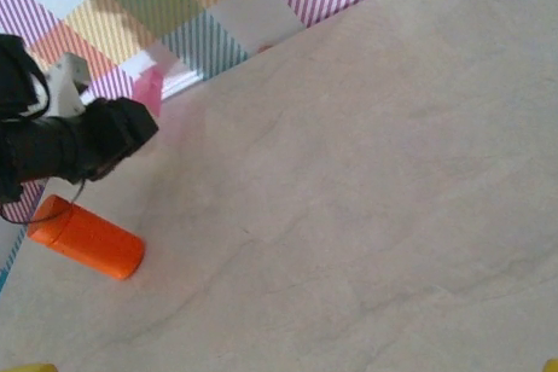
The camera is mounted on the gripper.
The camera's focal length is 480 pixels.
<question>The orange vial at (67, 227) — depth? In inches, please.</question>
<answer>Measured from the camera, the orange vial at (67, 227) is 18.3 inches away.</answer>
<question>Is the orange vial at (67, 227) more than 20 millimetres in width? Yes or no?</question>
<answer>Yes.</answer>
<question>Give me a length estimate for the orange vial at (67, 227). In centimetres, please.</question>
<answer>Judging from the image, the orange vial at (67, 227) is about 11.7 centimetres long.</answer>
